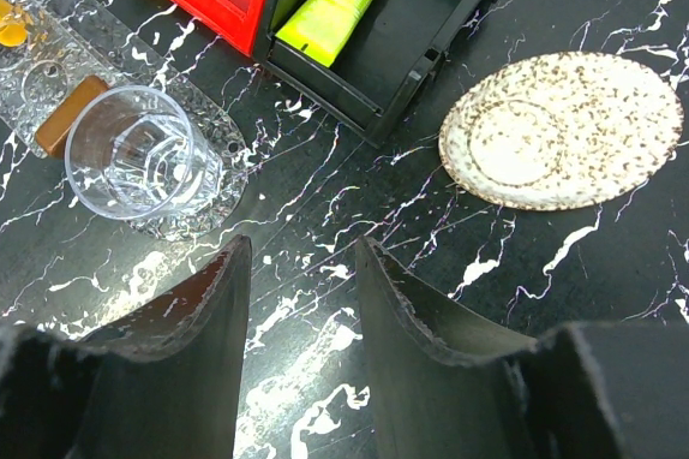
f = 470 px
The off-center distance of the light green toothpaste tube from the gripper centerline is 1.0 cm right.
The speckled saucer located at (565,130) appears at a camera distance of 34.3 cm.
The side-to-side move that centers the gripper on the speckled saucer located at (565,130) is 19.0 cm right.
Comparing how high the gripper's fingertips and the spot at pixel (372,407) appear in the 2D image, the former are higher.
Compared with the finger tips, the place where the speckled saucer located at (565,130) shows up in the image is higher.
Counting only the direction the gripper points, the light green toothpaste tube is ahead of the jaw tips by 22.2 cm.
